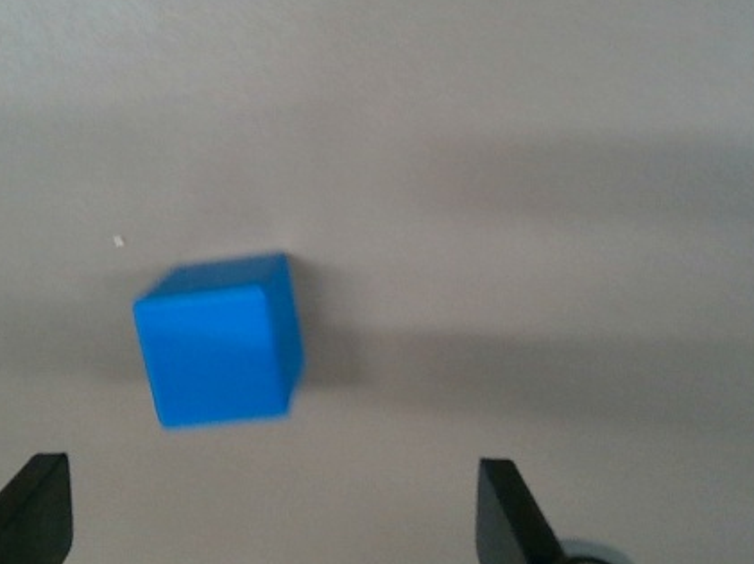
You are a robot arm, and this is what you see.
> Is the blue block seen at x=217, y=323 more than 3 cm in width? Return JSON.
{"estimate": true}
